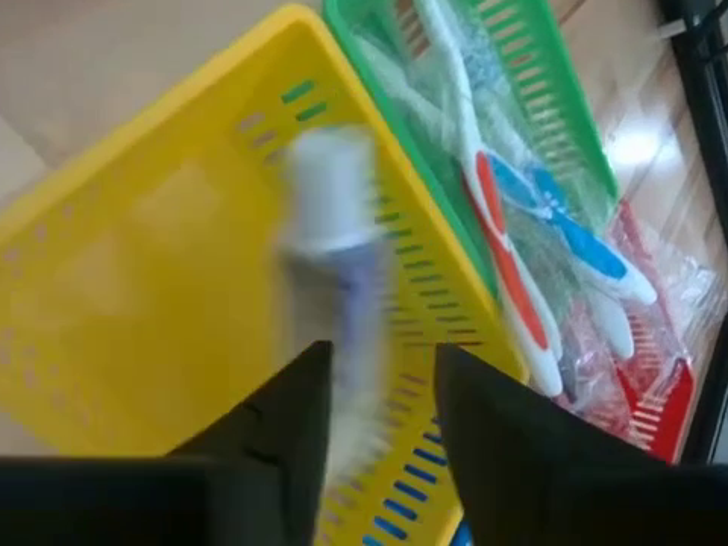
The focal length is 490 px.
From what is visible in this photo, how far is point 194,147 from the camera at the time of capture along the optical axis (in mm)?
159

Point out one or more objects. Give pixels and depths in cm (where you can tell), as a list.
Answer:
- yellow tray (93,288): 14.2 cm
- small white squeeze tube (328,197)
- green tray (546,91): 22.7 cm

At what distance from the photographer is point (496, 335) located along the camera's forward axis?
182 mm

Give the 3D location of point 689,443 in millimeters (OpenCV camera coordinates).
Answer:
(303, 159, 465)

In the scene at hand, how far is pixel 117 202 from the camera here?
144mm

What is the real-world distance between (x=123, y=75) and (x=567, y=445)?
6.21 inches

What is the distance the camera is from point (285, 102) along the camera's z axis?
0.487 ft

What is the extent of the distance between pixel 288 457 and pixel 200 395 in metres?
0.113

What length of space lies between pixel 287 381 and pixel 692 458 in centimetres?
50.9

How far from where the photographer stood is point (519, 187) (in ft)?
0.621

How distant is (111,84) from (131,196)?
35mm

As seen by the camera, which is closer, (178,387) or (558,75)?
(178,387)

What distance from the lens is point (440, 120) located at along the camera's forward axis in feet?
0.591

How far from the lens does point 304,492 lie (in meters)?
0.072

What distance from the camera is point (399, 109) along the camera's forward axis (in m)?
0.183

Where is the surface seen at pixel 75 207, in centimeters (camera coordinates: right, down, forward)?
(-6.5, -1.5, 10.8)

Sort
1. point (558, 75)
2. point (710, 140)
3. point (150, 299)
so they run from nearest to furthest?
1. point (150, 299)
2. point (558, 75)
3. point (710, 140)

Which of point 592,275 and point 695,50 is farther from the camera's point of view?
point 695,50
